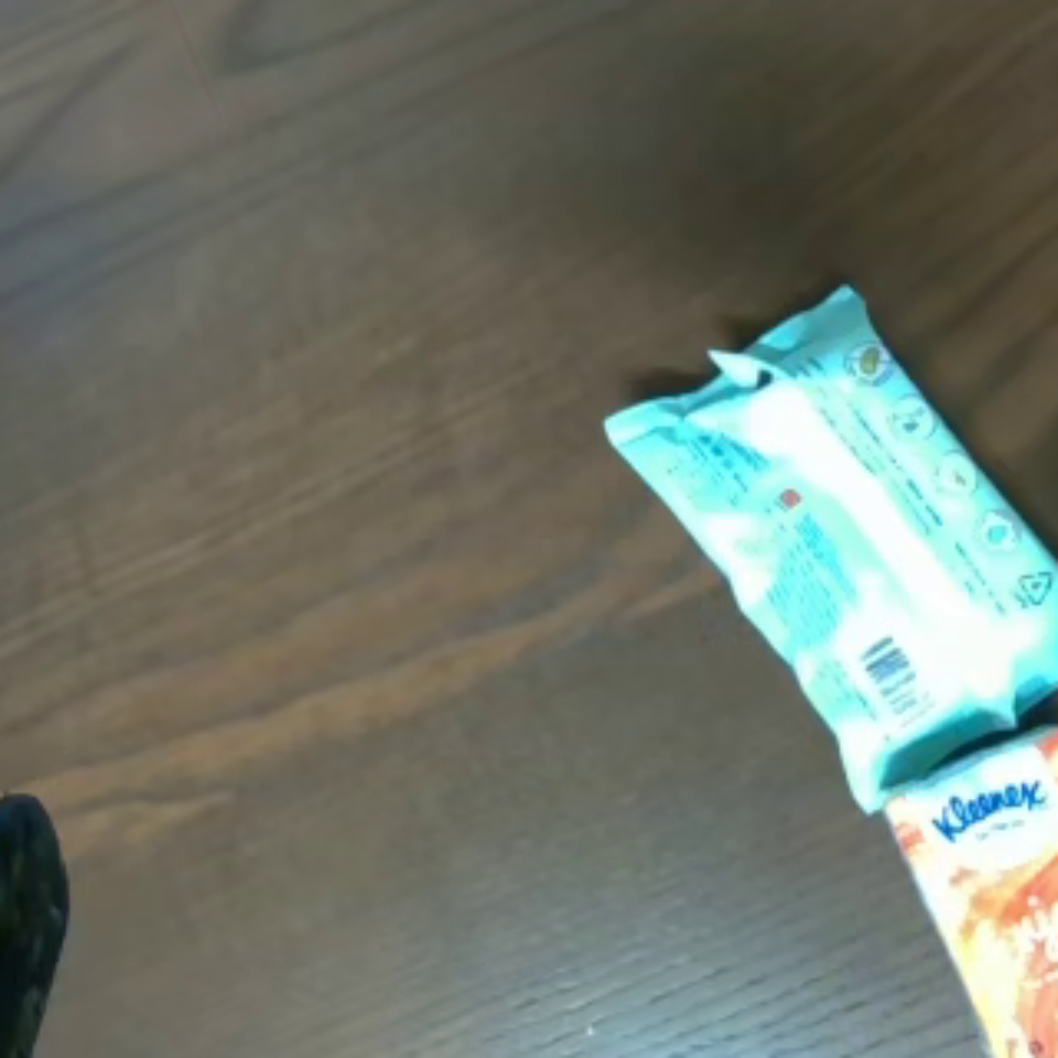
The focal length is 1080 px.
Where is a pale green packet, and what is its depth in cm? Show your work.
Location: (927, 616)
Endpoints: (743, 354), (1002, 730)
Size in the image = sqrt((1002 - 743)**2 + (730 - 354)**2) = 457 px
Real size ~ 12.6 cm
Depth = focal length * real size / size in the image = 1080 * 12.6 / 457 = 29.8 cm
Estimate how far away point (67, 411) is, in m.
0.395
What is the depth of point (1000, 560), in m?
0.289
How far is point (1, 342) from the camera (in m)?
0.407
